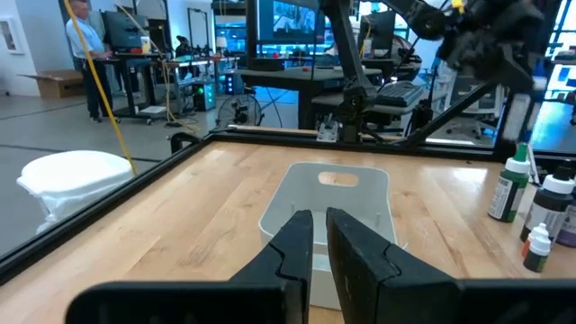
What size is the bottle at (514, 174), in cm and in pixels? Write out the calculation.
True size: about 11.7 cm
Endpoints: (498, 220), (525, 144)
Apparent size = sqrt((525 - 498)^2 + (220 - 144)^2) = 81 px
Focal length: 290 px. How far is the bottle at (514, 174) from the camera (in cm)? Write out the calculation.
Distance from the camera = focal length * true size / apparent size = 290 * 11.7 / 81 = 41.9 cm
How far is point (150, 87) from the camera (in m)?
4.181
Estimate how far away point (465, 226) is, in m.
0.429
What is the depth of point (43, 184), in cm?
106.5
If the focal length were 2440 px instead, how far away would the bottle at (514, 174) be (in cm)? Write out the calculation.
Distance from the camera = focal length * true size / apparent size = 2440 * 11.7 / 81 = 352.4 cm
